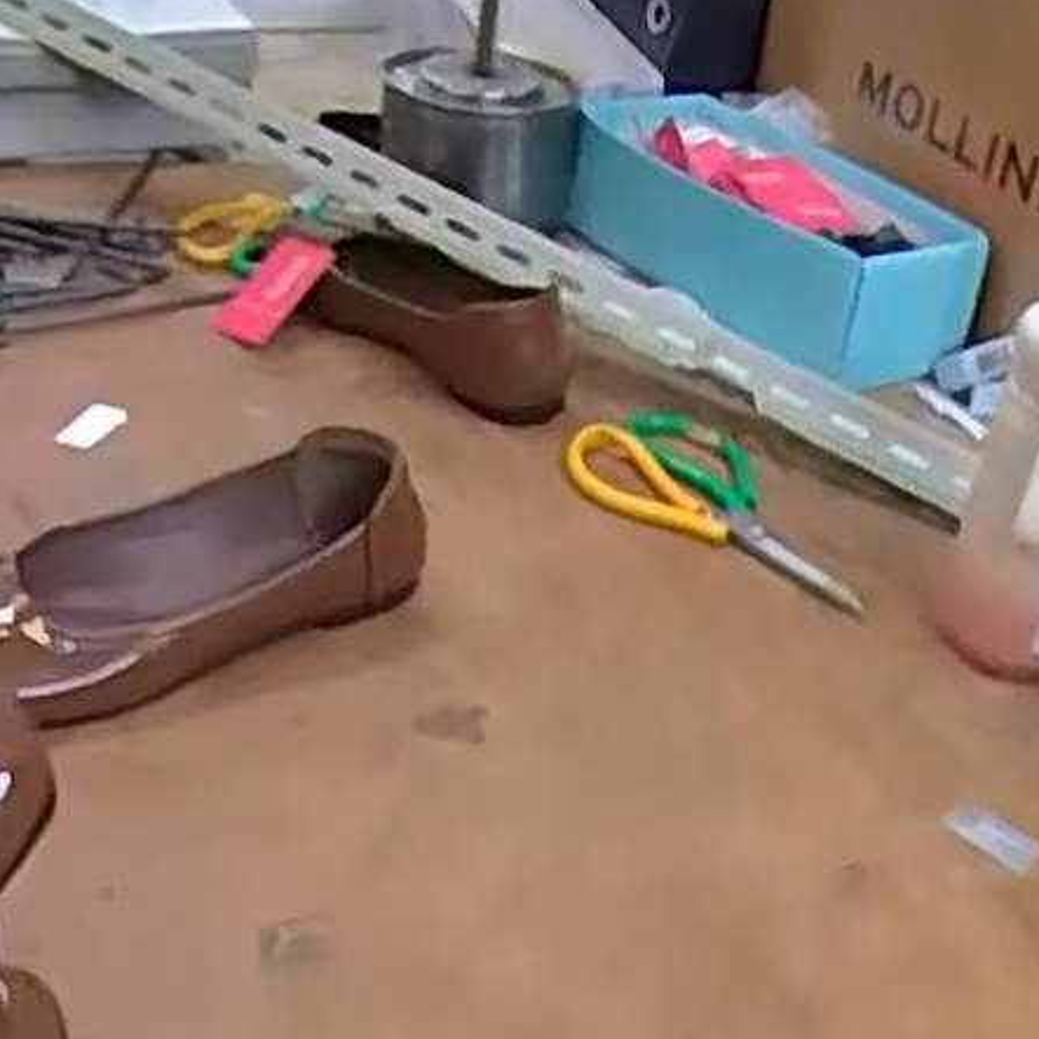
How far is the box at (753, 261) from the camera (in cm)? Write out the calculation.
Endpoints: (579, 137), (969, 333)
Actual size: about 30.2 cm
Size in pixels = sqrt((969 - 579)^2 + (333 - 137)^2) = 436 px
Focal length: about 1600 px
Depth = focal length * actual size / size in pixels = 1600 * 30.2 / 436 = 110.8 cm
